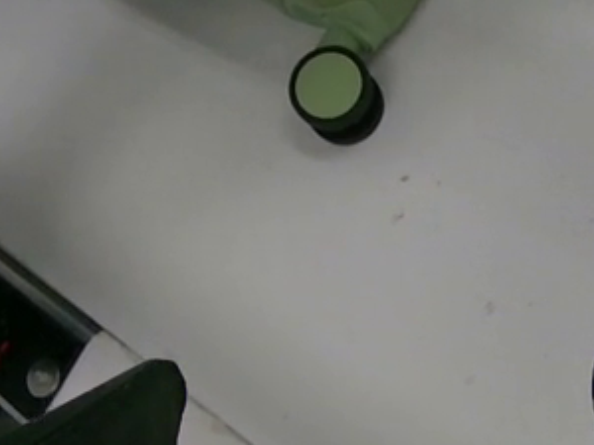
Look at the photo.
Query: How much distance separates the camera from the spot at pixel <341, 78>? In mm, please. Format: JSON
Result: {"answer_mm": 514}
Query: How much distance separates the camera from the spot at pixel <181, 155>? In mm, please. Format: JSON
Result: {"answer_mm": 622}
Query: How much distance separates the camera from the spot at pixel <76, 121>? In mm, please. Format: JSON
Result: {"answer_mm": 683}
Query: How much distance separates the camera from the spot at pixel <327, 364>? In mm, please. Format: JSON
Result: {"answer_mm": 516}
